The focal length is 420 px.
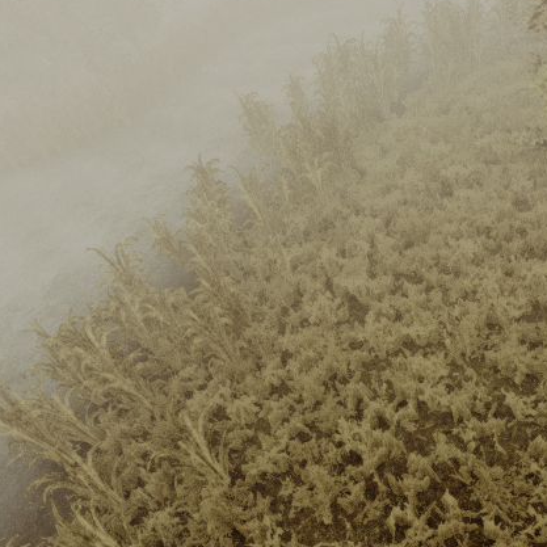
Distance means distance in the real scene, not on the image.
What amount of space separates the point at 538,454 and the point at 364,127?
352 inches

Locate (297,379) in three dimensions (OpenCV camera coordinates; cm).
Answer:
(37, 161, 624)

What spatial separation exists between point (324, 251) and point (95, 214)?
379 inches

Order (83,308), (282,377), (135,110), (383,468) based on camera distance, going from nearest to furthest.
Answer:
1. (383,468)
2. (282,377)
3. (83,308)
4. (135,110)

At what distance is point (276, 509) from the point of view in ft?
16.9

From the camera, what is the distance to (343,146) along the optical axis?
9.95 meters

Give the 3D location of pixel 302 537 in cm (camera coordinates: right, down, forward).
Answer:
(35, 314, 482)

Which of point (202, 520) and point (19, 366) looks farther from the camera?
point (19, 366)

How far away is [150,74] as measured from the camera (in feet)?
68.2

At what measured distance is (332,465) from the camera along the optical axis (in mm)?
5337

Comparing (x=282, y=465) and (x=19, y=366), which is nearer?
(x=282, y=465)

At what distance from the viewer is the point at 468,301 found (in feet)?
21.4

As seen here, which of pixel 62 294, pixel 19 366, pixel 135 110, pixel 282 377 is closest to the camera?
pixel 282 377

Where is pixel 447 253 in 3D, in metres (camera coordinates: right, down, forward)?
(3.01, -0.33, 7.09)

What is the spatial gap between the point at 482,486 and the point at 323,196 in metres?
6.29

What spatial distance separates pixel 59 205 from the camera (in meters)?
16.1

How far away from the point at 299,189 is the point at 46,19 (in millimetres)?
21136

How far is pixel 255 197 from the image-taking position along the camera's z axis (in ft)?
29.4

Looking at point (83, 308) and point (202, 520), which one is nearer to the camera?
point (202, 520)

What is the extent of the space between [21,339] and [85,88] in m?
22.8

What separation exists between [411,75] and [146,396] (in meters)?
13.0

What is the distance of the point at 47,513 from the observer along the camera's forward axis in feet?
20.7

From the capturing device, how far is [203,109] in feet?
61.7
